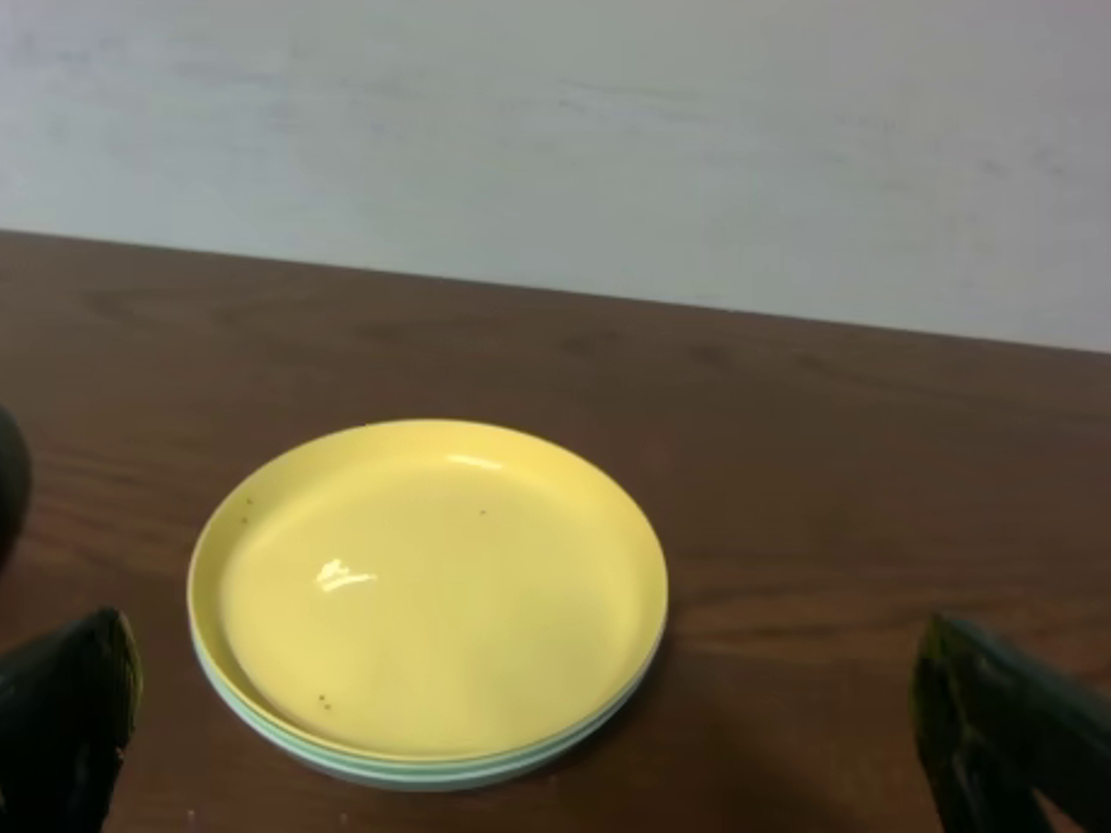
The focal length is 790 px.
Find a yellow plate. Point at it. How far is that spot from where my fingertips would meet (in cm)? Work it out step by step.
Where the fingertips would meet: at (511, 682), depth ≈ 9.5 cm
Yellow plate: at (427, 579), depth ≈ 32.8 cm
Ahead = object depth - fingertip depth = 32.8 - 9.5 = 23.3 cm
Right of the fingertips ≈ -3.6 cm
Down from the fingertips ≈ 4.3 cm
Distance = √(ahead² + right² + down²) = √(23.3² + (-3.6)² + 4.3²) = 24.0 cm
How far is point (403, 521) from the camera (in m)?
0.355
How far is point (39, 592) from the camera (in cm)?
31.6
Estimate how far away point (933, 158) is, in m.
0.538
